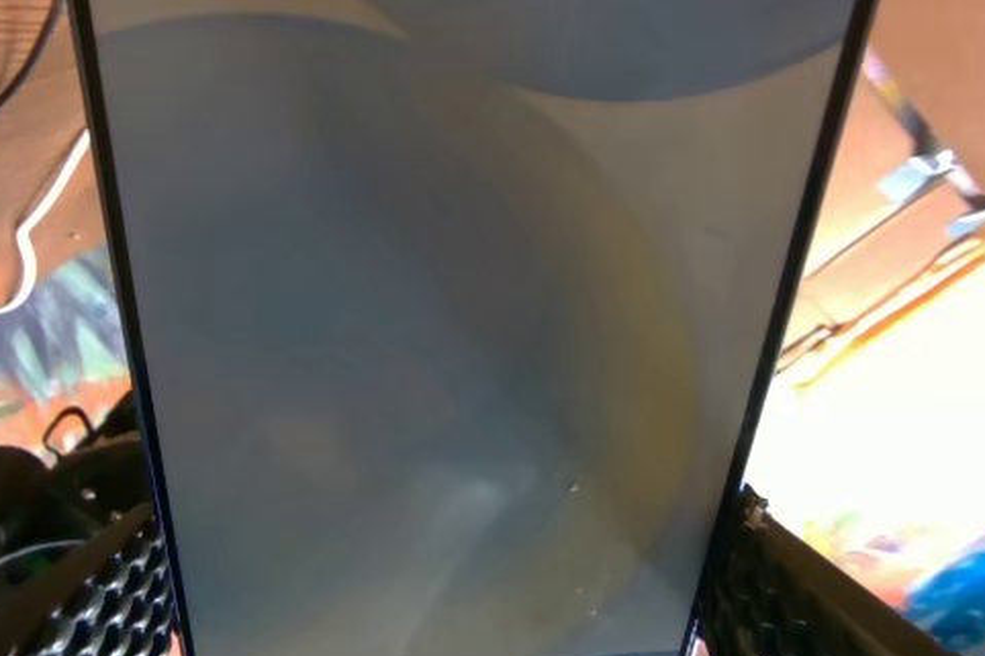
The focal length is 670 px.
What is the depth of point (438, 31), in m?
0.064
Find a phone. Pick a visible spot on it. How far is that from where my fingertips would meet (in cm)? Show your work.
Where the fingertips would meet: pixel (406, 536), depth ≈ 9.5 cm
Phone: pixel (462, 139), depth ≈ 6.8 cm
Forward = object depth - fingertip depth = 6.8 - 9.5 = -2.7 cm
Right of the fingertips ≈ 0.6 cm
Down from the fingertips ≈ -5.0 cm
Total distance = √(forward² + right² + down²) = √((-2.7)² + 0.6² + (-5.0)²) = 5.7 cm
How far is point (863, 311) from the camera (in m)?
0.949
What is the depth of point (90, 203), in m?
0.685
